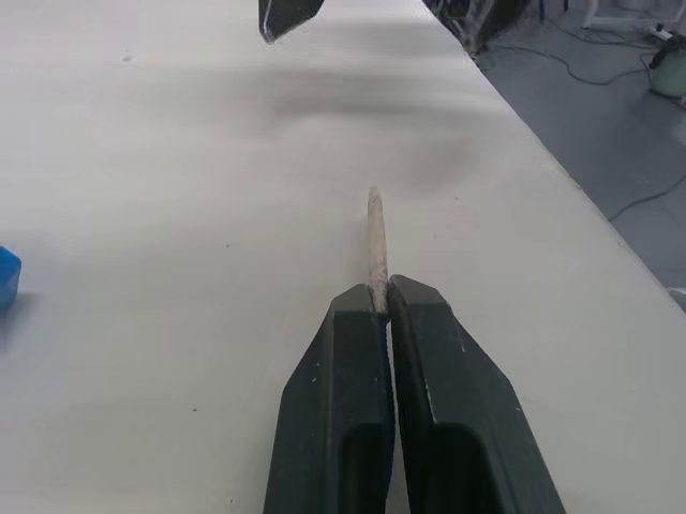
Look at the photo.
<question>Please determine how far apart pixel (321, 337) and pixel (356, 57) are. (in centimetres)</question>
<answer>approx. 21.3 cm</answer>
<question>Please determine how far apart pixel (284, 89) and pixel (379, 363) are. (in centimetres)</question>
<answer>approx. 17.6 cm</answer>
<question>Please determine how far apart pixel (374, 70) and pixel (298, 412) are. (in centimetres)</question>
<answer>approx. 21.1 cm</answer>
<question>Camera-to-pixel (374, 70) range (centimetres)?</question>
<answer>approx. 23.1 cm</answer>
